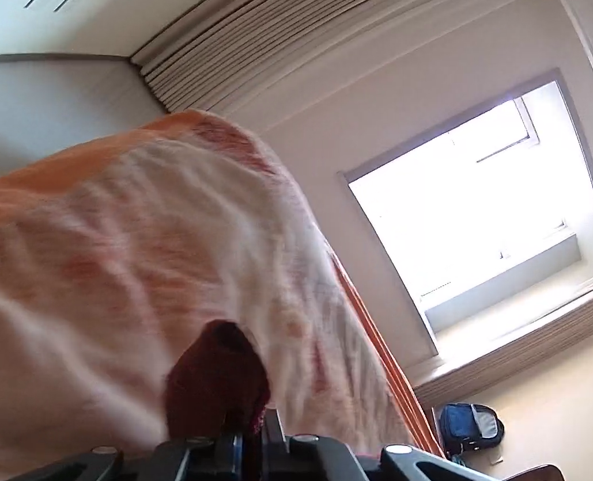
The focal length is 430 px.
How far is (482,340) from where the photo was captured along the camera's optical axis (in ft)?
10.231

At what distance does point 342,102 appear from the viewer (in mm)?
2344

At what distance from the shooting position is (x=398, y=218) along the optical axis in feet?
9.088

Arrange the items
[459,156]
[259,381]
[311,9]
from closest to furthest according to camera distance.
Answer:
[259,381] → [311,9] → [459,156]

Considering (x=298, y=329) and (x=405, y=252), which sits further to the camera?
(x=405, y=252)

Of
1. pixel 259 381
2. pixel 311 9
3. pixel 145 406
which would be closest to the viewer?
pixel 259 381

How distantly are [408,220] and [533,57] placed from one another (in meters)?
1.431

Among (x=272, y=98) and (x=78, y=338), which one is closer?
(x=78, y=338)

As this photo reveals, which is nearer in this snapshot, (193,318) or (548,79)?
(193,318)

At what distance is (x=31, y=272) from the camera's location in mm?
213

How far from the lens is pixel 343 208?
2554 millimetres

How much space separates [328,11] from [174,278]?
2.153 metres

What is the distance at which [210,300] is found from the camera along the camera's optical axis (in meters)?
0.335

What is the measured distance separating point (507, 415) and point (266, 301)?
2928mm

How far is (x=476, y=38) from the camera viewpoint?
2300 millimetres

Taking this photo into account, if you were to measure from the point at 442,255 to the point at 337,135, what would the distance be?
1167 millimetres

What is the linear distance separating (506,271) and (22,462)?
338.8 centimetres

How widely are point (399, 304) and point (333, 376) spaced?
7.802 ft

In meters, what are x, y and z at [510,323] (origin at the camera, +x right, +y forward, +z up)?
(1.682, 3.090, -0.577)

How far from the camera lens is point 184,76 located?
2128mm

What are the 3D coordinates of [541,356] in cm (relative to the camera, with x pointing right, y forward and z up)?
(185.7, 281.8, -77.7)

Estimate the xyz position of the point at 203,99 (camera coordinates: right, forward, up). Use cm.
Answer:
(-46.6, 219.0, 75.3)

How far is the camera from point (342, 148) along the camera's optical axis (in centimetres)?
244.3
